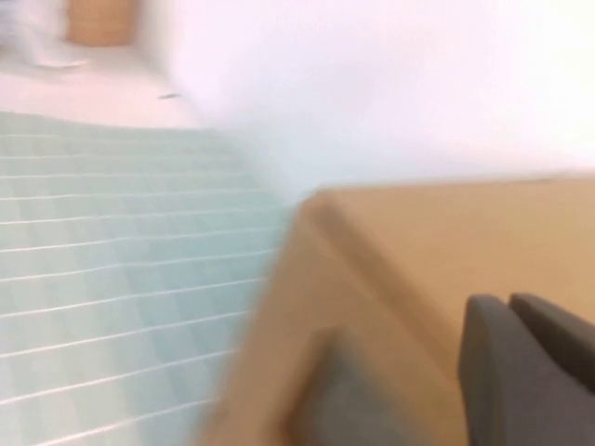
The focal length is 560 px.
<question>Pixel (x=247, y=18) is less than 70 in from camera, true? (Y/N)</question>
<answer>Y</answer>
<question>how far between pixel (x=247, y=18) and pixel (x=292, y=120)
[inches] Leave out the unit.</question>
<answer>6.8</answer>
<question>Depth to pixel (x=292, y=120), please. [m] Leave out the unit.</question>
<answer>0.727</answer>
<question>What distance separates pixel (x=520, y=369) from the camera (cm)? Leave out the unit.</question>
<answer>7.3</answer>
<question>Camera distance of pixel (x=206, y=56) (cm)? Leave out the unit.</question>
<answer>87.2</answer>
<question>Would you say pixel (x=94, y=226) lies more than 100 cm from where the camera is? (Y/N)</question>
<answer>N</answer>
